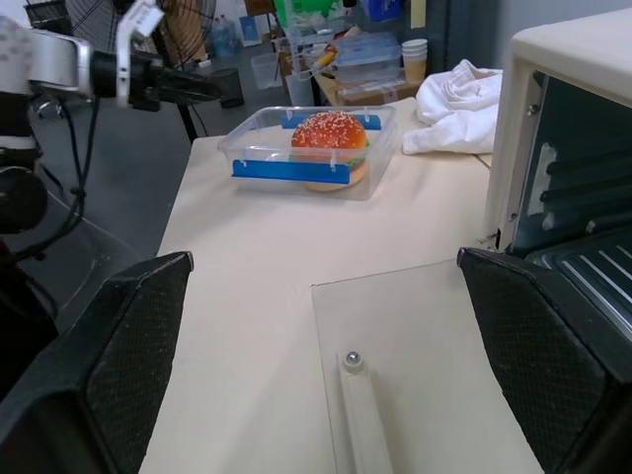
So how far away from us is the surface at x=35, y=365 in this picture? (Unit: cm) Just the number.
5.8
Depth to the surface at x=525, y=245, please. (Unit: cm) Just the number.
29.9
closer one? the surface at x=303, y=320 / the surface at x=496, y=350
surface at x=496, y=350
